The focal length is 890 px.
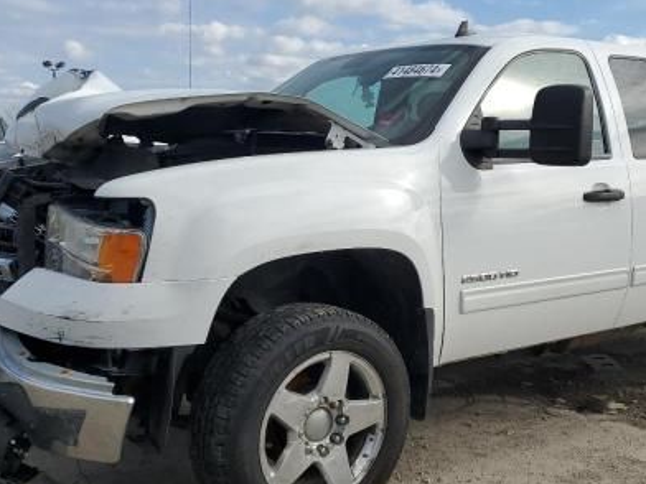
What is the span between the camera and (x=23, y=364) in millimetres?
2958

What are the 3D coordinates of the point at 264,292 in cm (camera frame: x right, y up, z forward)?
(-23, -20, 348)

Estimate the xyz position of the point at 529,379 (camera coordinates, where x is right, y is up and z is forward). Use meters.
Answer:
(1.30, -0.87, 5.49)

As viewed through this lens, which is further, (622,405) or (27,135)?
(622,405)

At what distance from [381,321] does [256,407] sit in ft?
2.82

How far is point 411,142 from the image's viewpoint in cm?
361

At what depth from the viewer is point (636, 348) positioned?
638 cm

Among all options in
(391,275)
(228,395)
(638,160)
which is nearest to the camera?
(228,395)

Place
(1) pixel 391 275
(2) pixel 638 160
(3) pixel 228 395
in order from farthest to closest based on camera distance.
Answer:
(2) pixel 638 160
(1) pixel 391 275
(3) pixel 228 395

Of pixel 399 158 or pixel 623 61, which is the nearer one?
pixel 399 158

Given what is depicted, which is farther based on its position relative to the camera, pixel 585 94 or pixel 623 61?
pixel 623 61

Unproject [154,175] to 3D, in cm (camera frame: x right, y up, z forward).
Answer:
(-55, 22, 299)

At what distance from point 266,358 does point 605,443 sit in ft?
6.87

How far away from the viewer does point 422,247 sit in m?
3.42

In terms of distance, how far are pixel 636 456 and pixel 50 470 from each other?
2.68 meters

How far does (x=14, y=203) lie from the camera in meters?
3.76

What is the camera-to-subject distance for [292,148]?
3.87m

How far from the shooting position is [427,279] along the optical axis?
11.4 ft

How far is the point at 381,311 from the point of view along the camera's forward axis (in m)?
3.68

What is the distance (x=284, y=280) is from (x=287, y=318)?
411mm

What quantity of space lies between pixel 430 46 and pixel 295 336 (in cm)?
186

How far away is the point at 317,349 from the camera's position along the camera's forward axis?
3.14 metres

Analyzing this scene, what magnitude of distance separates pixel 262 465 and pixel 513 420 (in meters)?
2.02
